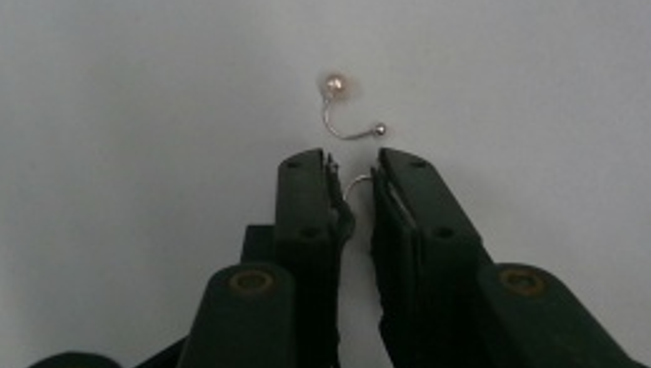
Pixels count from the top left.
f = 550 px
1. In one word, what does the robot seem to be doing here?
Grasping
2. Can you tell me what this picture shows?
A dark two-fingered gripper reaches over a plain pale surface, with a small curved earring with a pearl-like bead just beyond its tips and another thin curved wire between its fingers.
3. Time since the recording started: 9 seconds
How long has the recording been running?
It has been running for 9 seconds.
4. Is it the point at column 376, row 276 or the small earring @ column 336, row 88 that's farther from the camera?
The small earring @ column 336, row 88.
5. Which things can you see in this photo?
I can see a black gripper, a small earring with a pearl-like bead, a thin curved metal wire and a pale surface.
